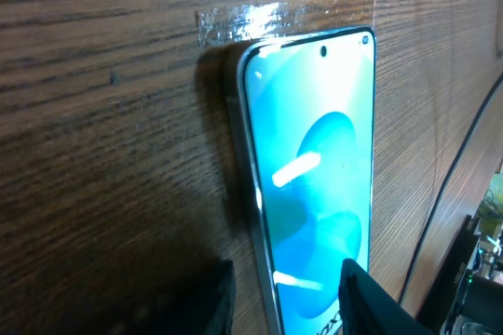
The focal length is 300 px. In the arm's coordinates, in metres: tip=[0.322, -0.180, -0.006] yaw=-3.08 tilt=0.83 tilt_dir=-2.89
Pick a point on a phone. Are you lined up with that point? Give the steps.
Phone: at (300, 77)
Where the gripper would land if lowered vertically: (267, 264)
Gap right in the image ~ 0.013 m
Gap up in the image ~ 0.059 m
Image right, in the arm's axes = (cos(yaw), sin(yaw)) = (cos(-3.08), sin(-3.08)) = (-0.998, -0.062)
Image up, in the arm's axes = (-sin(yaw), cos(yaw)) = (0.062, -0.998)
Move = gap right * image right + gap up * image up = 0.013 * (-0.998, -0.062) + 0.059 * (0.062, -0.998) = (-0.009, -0.060) m
New position = tip + move = (0.322, -0.180) + (-0.009, -0.060) = (0.313, -0.240) m
Distance to move = sqrt((-0.009)**2 + (-0.060)**2) = 0.061 m
Lined up (within 0.02 m)? 0.061 >= 0.02, so no
